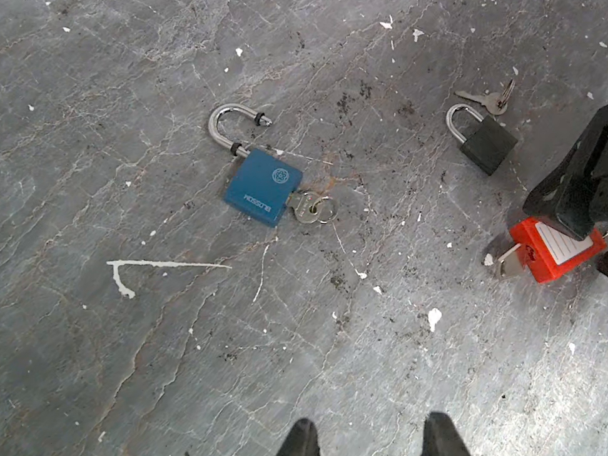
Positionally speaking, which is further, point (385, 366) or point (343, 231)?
point (343, 231)

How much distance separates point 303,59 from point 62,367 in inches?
8.99

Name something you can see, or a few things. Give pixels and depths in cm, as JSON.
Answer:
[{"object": "blue padlock", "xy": [262, 189], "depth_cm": 26.2}, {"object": "silver key", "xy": [502, 264], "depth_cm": 25.9}]

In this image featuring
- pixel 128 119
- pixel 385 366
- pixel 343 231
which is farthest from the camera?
pixel 128 119

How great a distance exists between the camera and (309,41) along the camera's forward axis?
306mm

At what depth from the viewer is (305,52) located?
0.304 metres

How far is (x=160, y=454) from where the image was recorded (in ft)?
0.793

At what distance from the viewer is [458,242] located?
0.265 metres

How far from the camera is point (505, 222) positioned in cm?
26.7

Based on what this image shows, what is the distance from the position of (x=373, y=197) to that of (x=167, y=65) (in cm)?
16.4

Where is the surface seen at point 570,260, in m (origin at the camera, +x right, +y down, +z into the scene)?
(0.166, 0.019, 0.239)

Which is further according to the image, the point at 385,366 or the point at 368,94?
the point at 368,94

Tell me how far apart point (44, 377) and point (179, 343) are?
6.9 cm

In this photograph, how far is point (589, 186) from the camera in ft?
0.598

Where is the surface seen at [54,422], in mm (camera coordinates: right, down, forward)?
(-126, 93, 248)

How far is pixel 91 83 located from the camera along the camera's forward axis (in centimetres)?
29.9

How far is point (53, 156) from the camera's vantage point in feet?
0.940

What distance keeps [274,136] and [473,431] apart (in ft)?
0.690
